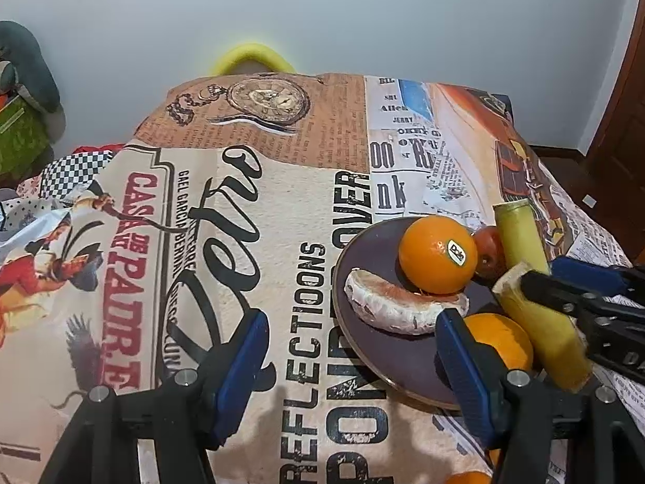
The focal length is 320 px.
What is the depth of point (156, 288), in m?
0.233
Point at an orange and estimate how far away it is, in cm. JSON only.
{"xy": [438, 251], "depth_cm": 23.6}
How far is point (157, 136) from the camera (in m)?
0.359
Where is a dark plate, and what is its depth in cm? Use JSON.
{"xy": [403, 363], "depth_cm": 20.9}
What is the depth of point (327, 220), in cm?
32.4
